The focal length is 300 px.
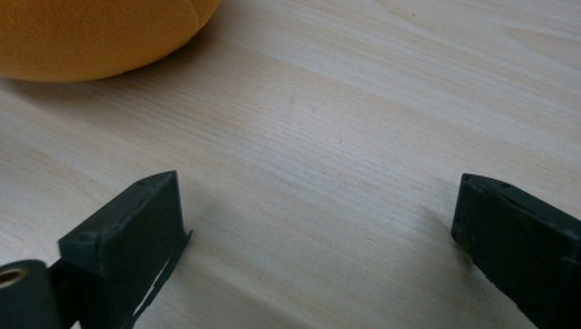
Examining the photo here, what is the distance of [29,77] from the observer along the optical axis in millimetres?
102

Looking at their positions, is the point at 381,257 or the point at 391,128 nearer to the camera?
the point at 381,257

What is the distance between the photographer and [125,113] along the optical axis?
12.0 centimetres

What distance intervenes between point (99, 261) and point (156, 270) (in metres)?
0.020

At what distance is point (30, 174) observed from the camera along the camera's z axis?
4.23 inches

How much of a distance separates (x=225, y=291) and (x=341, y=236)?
40 millimetres

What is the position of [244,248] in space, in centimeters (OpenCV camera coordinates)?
(-1.5, 2.7, 9.6)

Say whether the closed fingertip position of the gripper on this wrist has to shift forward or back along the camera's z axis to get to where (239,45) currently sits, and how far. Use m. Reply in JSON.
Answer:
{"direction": "forward", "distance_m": 0.025}

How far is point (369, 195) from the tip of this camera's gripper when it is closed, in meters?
0.021

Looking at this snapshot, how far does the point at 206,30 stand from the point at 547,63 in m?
0.157

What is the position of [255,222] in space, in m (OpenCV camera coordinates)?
(-0.011, 0.020, 0.100)

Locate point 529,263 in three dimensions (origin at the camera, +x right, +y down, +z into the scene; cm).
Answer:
(5.1, 2.1, 6.3)

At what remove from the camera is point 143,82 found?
0.127m

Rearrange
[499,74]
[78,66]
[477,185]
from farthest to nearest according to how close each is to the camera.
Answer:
[499,74] > [78,66] > [477,185]

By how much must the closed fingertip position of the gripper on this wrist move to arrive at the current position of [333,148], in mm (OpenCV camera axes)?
(8, -12, 0)

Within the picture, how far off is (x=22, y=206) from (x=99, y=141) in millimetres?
32

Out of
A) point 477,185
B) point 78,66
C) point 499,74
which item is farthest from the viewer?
point 499,74

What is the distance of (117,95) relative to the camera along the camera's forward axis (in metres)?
0.124

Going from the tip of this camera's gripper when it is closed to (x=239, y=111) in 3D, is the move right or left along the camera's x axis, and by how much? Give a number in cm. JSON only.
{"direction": "left", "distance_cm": 2.9}

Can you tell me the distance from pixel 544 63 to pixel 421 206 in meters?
0.097

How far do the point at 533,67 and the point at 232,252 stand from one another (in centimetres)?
15.0

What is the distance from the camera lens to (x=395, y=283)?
0.091m

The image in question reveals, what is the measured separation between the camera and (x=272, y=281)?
0.299 ft

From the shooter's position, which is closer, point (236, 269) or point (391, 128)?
point (236, 269)

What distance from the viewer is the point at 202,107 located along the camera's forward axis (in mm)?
121

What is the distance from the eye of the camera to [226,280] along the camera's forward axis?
3.60 inches

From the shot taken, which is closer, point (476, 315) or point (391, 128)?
point (476, 315)
